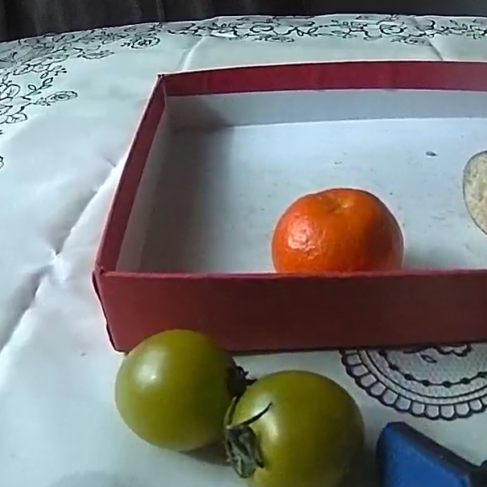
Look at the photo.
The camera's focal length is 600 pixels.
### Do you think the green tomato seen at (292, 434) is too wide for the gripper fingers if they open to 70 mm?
No.

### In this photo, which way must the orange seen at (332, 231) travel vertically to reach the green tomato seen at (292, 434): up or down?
Down.

